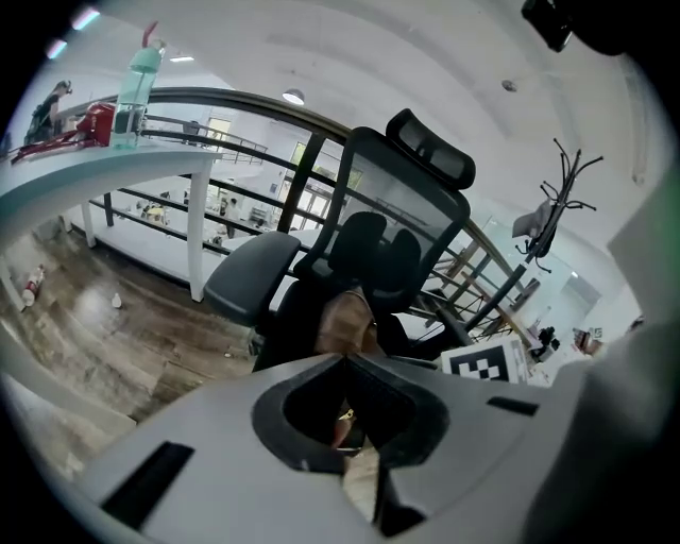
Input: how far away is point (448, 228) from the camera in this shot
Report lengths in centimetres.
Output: 52.0
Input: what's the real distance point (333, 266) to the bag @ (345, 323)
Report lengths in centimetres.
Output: 21.4
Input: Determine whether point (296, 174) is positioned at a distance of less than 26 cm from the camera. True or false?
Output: False
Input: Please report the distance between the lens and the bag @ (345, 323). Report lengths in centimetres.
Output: 37.9
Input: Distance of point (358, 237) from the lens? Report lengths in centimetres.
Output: 50.3
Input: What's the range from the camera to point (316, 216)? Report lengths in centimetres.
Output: 71.3
